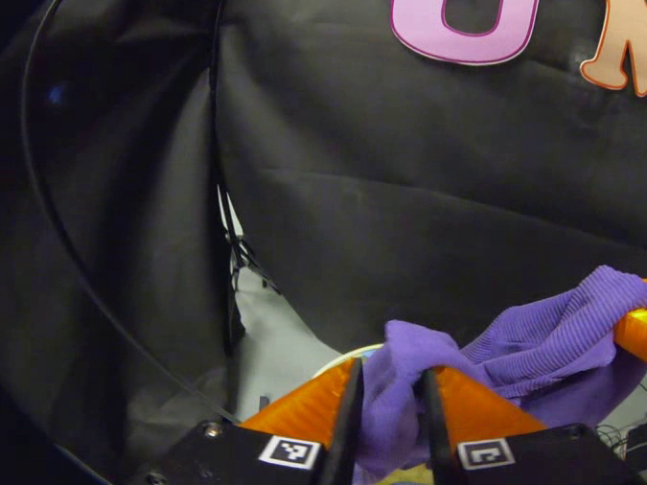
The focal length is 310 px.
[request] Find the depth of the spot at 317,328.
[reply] 983 millimetres.
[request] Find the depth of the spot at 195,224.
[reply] 659 millimetres.
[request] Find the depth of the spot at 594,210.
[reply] 444 millimetres.
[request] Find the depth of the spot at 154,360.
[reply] 675 millimetres.
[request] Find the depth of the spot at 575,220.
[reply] 477 millimetres.
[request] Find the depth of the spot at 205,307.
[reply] 794 millimetres.
